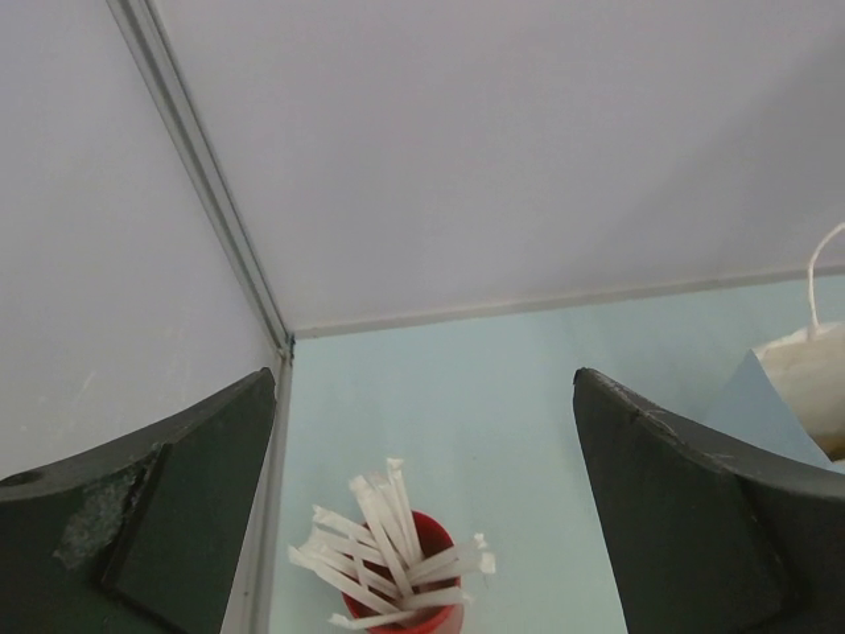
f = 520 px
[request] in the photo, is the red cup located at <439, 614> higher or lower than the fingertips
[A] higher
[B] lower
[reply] [B]
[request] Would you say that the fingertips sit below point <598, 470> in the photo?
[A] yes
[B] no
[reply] [B]
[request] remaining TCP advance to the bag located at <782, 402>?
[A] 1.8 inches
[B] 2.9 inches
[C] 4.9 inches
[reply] [C]
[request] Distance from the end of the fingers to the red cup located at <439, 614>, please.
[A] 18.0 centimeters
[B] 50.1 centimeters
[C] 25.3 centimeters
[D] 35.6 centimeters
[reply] [D]
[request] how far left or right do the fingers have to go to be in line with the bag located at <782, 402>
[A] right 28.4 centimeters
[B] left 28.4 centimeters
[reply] [A]
